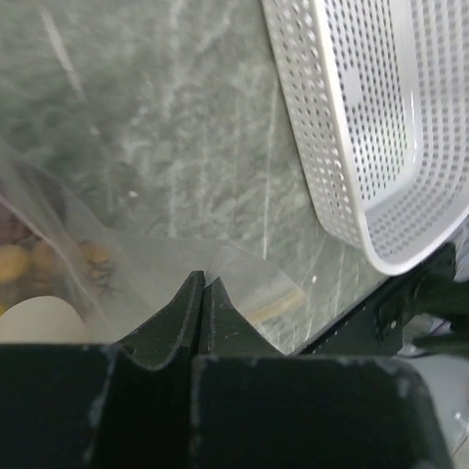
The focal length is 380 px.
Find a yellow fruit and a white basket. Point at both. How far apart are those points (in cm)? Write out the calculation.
Yellow fruit: at (5, 263), depth ≈ 27.2 cm
White basket: at (387, 78), depth ≈ 43.8 cm
Offset across the image ≈ 40.1 cm
Depth offset = 43.8 − 27.2 = 16.6 cm
Distance = √(offset across the image² + depth offset²) = √(40.1² + 16.6²) = 43.4 cm
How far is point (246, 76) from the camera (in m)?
0.342
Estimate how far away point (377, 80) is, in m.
0.430
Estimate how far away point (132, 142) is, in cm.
29.8
